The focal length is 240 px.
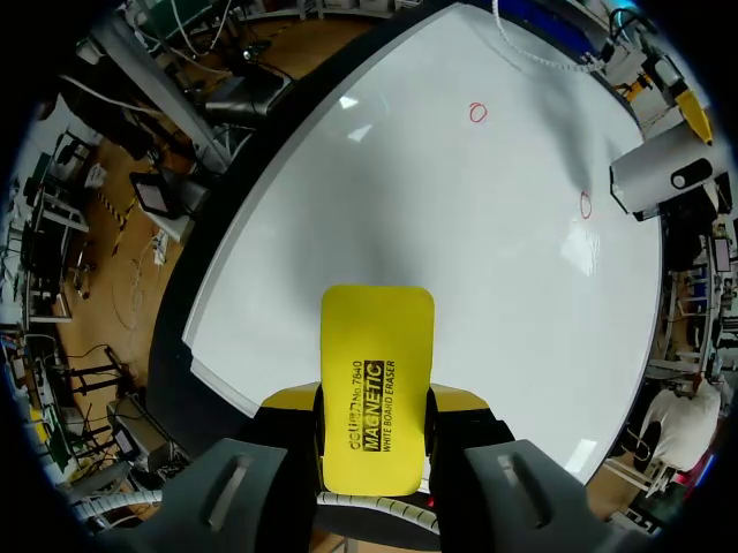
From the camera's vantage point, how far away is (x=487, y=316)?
188 millimetres

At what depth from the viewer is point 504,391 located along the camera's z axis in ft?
0.597

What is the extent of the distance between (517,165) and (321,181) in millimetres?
199

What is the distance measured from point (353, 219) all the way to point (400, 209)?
4.0cm

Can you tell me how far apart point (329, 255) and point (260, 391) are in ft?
0.438

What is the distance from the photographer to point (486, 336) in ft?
0.611

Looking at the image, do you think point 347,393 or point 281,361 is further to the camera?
point 281,361

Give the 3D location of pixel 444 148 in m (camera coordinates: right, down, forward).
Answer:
(0.067, -0.129, 0.202)

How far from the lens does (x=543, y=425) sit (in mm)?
177

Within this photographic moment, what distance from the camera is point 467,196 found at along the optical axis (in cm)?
19.7

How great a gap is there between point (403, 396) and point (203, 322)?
198 mm

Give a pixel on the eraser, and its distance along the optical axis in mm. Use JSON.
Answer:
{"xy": [375, 403], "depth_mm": 88}

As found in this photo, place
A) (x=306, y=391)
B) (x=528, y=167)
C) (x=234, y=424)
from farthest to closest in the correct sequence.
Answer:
(x=528, y=167)
(x=234, y=424)
(x=306, y=391)

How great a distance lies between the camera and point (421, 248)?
192mm

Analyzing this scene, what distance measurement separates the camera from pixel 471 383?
183mm

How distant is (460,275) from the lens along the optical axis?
191 millimetres

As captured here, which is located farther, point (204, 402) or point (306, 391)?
point (204, 402)

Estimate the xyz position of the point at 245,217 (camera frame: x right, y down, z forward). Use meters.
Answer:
(-0.119, -0.059, 0.195)

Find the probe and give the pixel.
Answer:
(657, 183)
